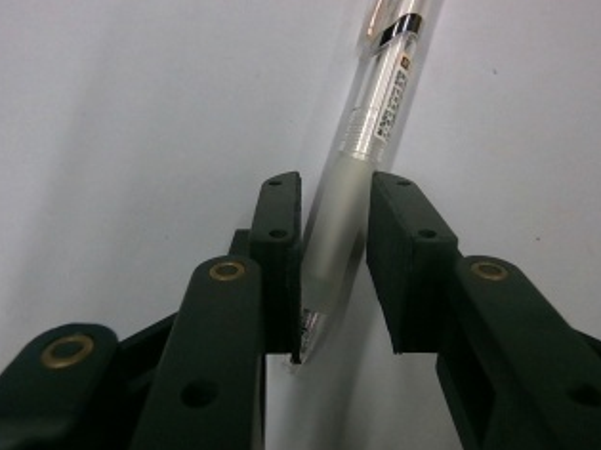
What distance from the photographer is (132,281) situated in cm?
11.3

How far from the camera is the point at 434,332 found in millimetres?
81

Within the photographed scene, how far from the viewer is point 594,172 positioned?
11.5cm

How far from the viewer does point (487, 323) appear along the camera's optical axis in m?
0.061

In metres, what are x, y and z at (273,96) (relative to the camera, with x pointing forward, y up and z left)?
(0.120, 0.037, 0.008)

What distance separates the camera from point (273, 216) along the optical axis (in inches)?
3.27

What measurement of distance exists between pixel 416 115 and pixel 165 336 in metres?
0.089

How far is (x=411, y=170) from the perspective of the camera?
116 millimetres

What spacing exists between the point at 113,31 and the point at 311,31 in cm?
5.9

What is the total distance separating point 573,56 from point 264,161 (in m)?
0.096

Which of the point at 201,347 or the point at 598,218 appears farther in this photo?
the point at 598,218

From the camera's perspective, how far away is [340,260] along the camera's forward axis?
99 mm

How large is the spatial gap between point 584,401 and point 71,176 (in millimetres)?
126

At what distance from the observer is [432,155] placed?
0.382ft

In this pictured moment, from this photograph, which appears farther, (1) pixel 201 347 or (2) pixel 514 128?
(2) pixel 514 128

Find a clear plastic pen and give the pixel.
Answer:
[371, 142]

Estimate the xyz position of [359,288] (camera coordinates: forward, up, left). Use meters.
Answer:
(0.110, -0.017, -0.016)
